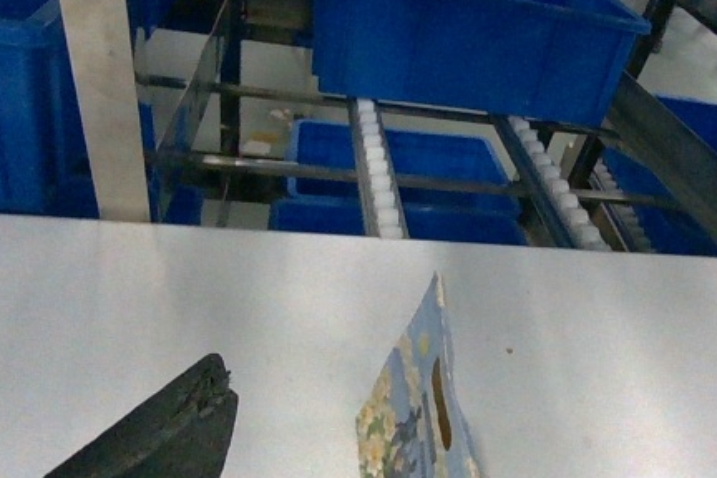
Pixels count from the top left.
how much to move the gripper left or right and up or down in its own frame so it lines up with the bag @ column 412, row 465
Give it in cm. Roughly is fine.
left 3 cm, down 20 cm

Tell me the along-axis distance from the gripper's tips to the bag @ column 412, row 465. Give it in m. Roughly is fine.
0.15 m

